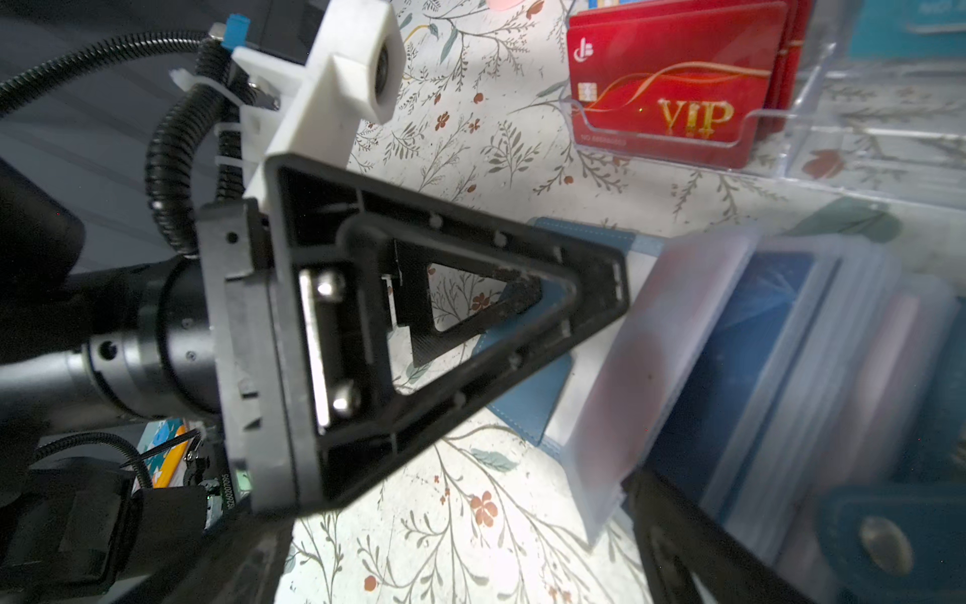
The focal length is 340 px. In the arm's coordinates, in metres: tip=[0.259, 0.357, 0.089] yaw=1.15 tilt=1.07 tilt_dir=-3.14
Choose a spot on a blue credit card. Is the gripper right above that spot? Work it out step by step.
Blue credit card: at (749, 330)
Going straight down, the gripper lands at: (461, 488)
Error right in the image ≈ 0.075 m
Error up in the image ≈ 0.037 m
Image right, in the arm's axes = (cos(yaw), sin(yaw)) = (cos(1.15), sin(1.15)) = (0.408, 0.913)
Image up, in the arm's axes = (-sin(yaw), cos(yaw)) = (-0.913, 0.408)
Move = error right * image right + error up * image up = 0.075 * (0.408, 0.913) + 0.037 * (-0.913, 0.408) = (-0.003, 0.084) m
Goal = tip + move = (0.259, 0.357) + (-0.003, 0.084) = (0.256, 0.441) m
Distance to move = sqrt((-0.003)^2 + 0.084^2) = 0.084 m
Lined up (within 0.02 m)? 0.084 >= 0.02, so no
